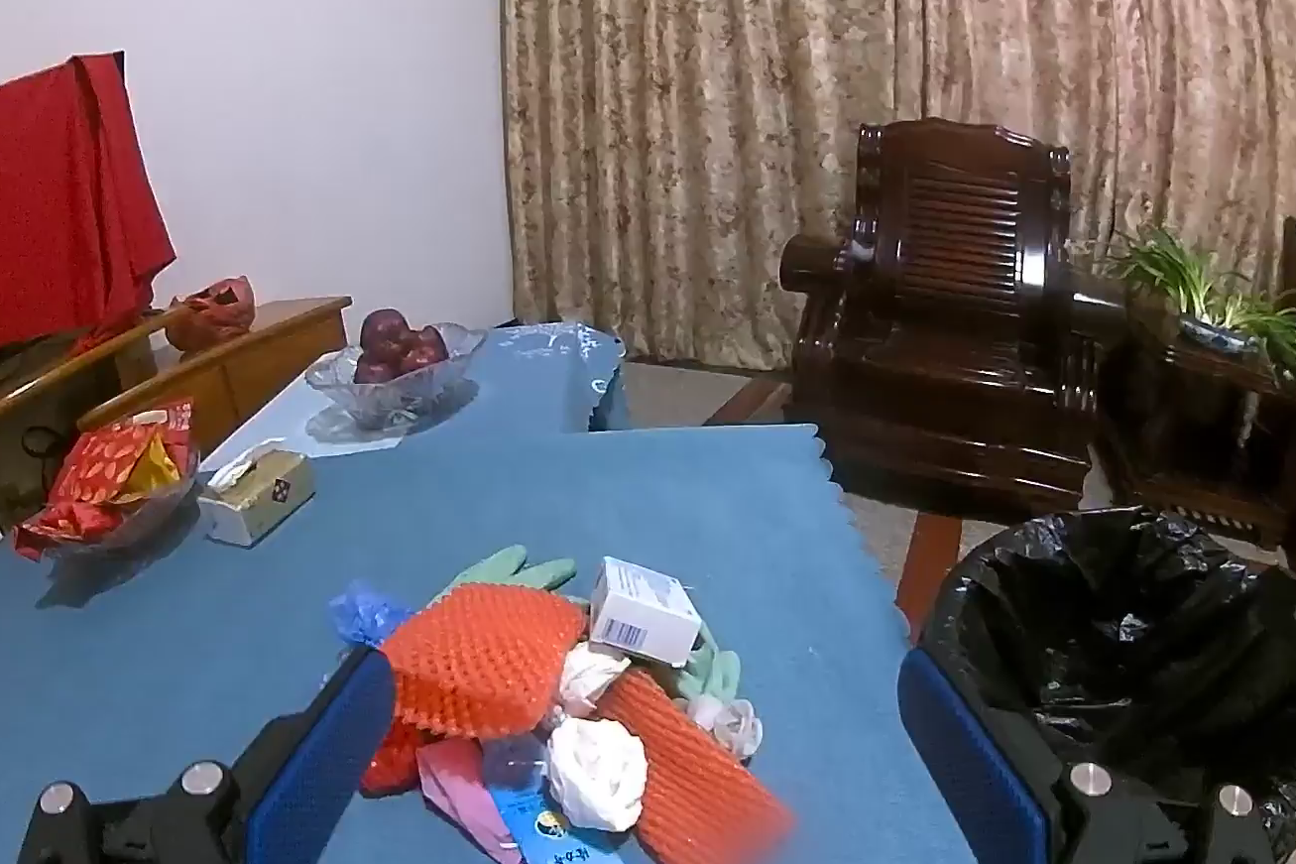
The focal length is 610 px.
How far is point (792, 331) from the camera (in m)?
2.24
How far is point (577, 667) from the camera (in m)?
0.32
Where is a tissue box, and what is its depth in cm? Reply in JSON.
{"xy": [261, 484], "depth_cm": 54.3}
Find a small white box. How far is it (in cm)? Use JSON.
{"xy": [642, 610], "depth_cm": 32.4}
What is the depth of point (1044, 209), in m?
1.42
